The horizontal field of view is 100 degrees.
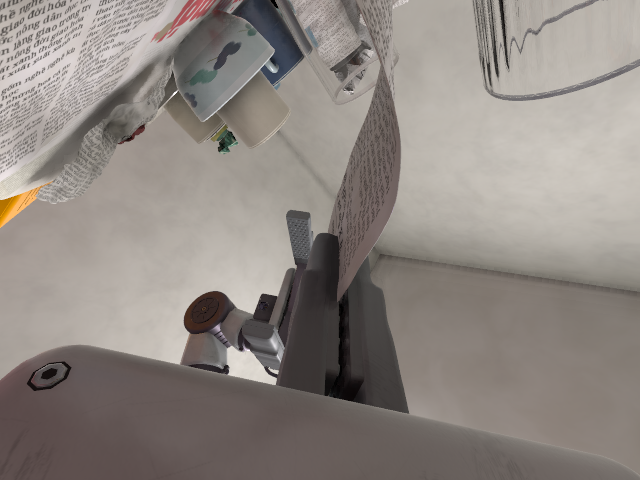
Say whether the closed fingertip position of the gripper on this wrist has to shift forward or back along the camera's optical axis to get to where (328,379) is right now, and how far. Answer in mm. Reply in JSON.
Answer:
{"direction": "back", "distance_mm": 81}

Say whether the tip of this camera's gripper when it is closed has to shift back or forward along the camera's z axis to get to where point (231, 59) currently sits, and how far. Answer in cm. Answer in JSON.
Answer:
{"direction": "forward", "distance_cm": 8.0}

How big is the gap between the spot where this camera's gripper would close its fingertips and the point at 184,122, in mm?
301

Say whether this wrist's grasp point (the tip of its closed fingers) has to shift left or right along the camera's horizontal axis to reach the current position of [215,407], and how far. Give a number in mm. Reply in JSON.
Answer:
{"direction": "left", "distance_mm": 24}

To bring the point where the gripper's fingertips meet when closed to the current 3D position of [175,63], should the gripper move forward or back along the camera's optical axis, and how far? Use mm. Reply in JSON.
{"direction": "forward", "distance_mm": 91}

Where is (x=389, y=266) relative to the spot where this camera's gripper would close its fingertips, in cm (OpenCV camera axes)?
(73.6, 28.5, 273.5)

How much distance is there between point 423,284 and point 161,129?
2.369m

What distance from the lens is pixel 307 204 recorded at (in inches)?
91.34

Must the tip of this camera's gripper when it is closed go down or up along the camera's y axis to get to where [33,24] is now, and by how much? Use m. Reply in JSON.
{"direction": "up", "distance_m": 0.051}

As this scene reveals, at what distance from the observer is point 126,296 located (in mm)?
1523

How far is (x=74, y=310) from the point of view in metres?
1.382

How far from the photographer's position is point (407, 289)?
101.86 inches

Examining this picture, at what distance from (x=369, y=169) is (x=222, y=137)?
1.434 ft

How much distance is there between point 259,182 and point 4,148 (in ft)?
6.444

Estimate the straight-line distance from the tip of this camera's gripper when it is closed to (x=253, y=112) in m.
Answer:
0.189

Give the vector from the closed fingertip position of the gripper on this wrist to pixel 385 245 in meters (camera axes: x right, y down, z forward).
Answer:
(0.678, 0.059, 2.676)

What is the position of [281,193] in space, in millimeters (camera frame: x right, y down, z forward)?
(-306, -370, 2139)

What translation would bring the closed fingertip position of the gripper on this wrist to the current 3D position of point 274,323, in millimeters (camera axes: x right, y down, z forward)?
(-58, 92, 146)

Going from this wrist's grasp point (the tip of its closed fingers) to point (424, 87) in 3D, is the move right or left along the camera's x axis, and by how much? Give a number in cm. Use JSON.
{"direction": "right", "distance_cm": 47.7}

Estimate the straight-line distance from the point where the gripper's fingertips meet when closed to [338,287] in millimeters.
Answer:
59
